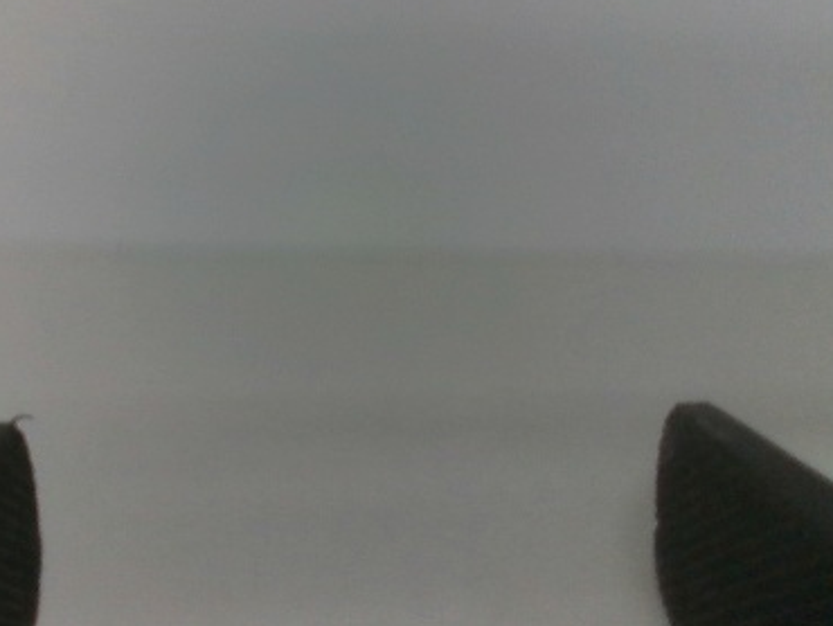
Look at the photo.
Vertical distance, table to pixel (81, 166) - 77 mm
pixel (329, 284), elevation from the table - 0 mm
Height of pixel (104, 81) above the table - 135 mm
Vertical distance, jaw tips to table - 306 mm
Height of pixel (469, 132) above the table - 107 mm
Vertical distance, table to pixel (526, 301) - 0 mm
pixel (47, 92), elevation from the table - 126 mm
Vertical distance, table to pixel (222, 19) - 176 mm
